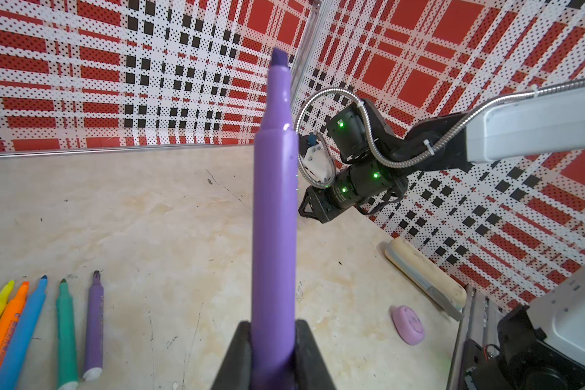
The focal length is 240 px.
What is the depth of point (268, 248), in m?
0.07
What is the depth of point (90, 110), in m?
0.51
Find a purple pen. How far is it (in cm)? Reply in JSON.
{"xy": [275, 167], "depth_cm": 6.7}
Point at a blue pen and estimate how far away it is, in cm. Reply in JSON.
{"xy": [5, 383], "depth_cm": 20.5}
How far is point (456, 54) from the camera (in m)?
0.55
